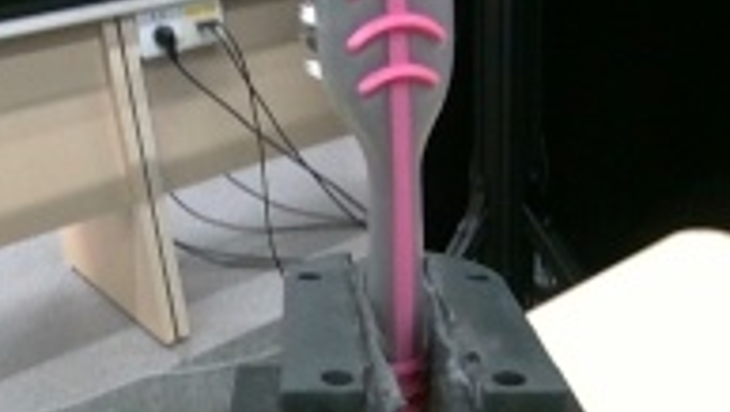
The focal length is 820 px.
1. So is the pink toothbrush located at (395, 92) further from the camera than 0.04 m, would you say? True or false?
true
2. Range to the surface at (183, 398)? Tell me briefly.
That's 1.53 m.
3. Compare the surface at (595, 345) with the surface at (115, 92): which one is closer to the camera? Tell me briefly.
The surface at (595, 345), by the look of it.
4. What's the depth to the surface at (576, 115)? Tell me briefly.
Estimated at 1.35 m.
5. Give me the direct distance from the surface at (1, 51) to the pink toothbrush located at (395, 92). Tell me briefly.
About 1.39 m apart.
